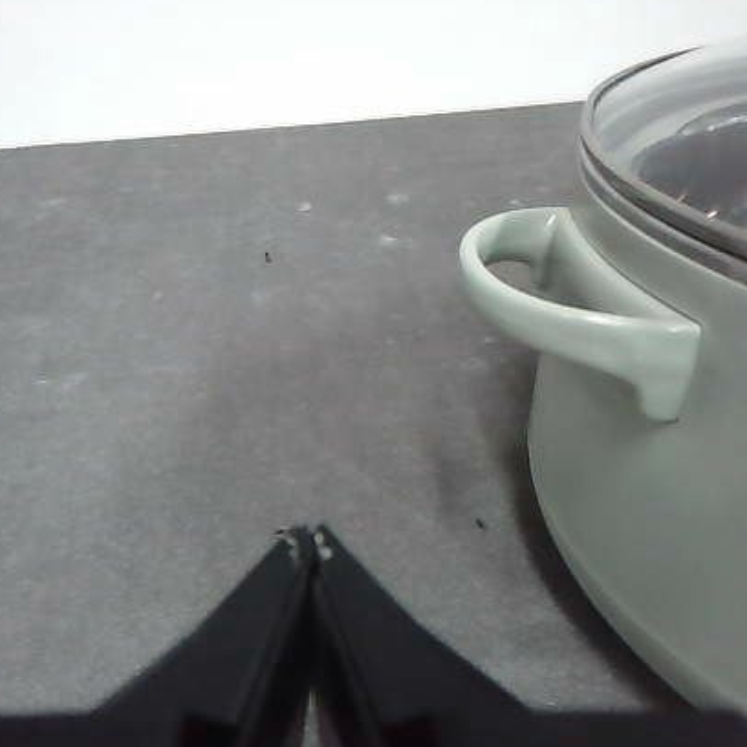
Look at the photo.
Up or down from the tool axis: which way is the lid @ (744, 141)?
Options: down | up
up
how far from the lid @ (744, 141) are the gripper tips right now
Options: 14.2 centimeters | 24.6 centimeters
24.6 centimeters
